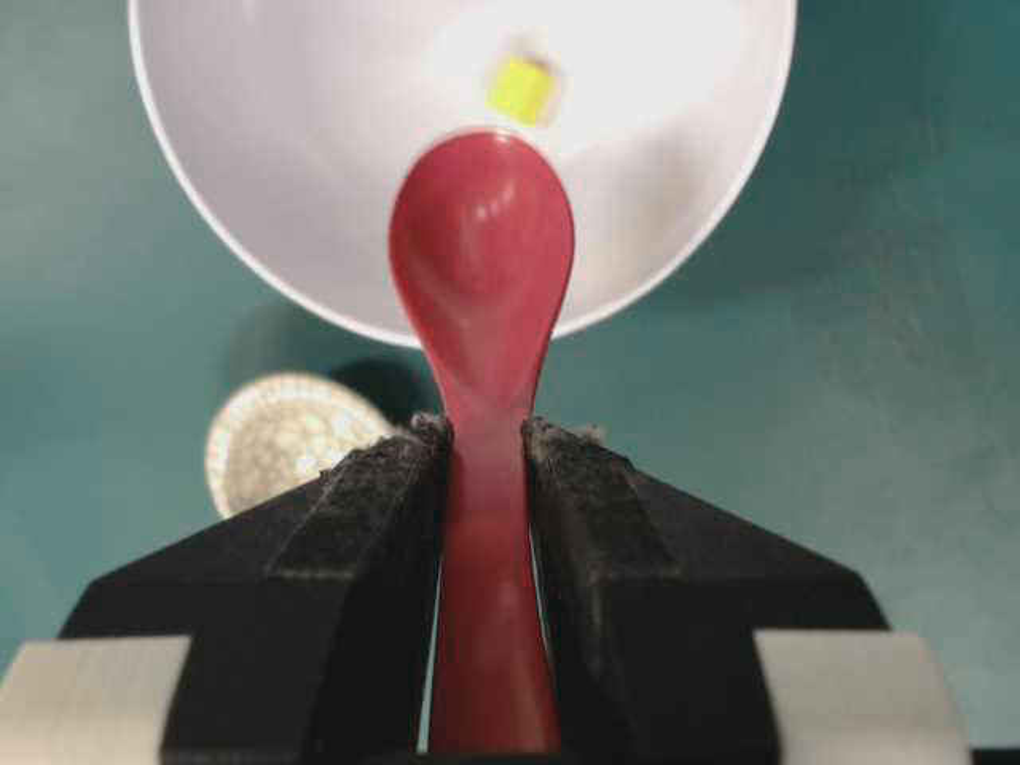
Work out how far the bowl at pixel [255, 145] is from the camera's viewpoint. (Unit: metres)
0.271 metres
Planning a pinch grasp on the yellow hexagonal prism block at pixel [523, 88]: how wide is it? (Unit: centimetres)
1.7 centimetres
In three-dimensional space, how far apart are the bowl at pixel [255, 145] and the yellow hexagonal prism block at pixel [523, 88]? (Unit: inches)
2.8 inches
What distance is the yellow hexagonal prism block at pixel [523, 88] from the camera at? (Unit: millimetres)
276 millimetres
